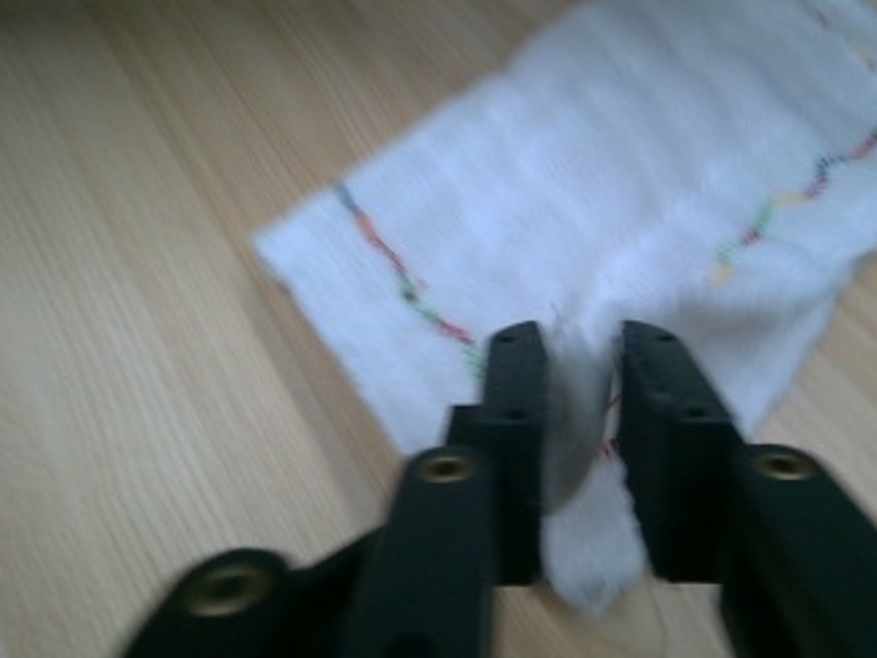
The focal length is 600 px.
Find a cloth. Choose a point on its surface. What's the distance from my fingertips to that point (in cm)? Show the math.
Where the fingertips would meet: at (577, 363), depth ≈ 11.2 cm
Cloth: at (667, 179), depth ≈ 20.2 cm
Forward = object depth - fingertip depth = 20.2 - 11.2 = 9.0 cm
Right of the fingertips ≈ 3.8 cm
Down from the fingertips ≈ -5.7 cm
Straight-line distance = √(forward² + right² + down²) = √(9.0² + 3.8² + (-5.7)²) = 11.3 cm
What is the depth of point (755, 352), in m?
0.18
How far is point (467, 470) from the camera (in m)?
0.07
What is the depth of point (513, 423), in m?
0.08
